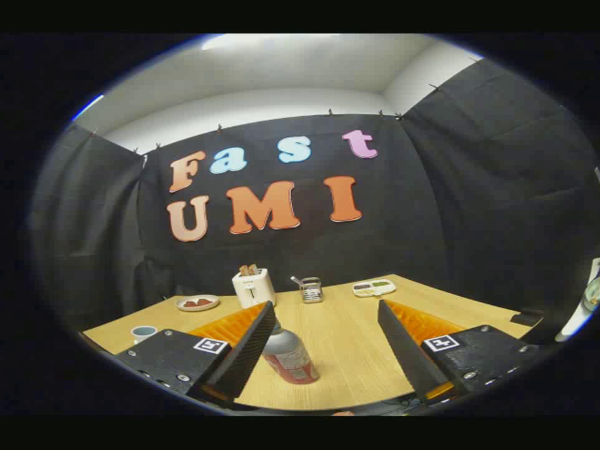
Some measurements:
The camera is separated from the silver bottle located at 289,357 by 20.8 cm.
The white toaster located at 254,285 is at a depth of 65.0 cm.
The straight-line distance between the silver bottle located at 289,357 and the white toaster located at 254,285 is 46.6 cm.
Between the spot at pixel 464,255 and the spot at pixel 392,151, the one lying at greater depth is the spot at pixel 392,151.
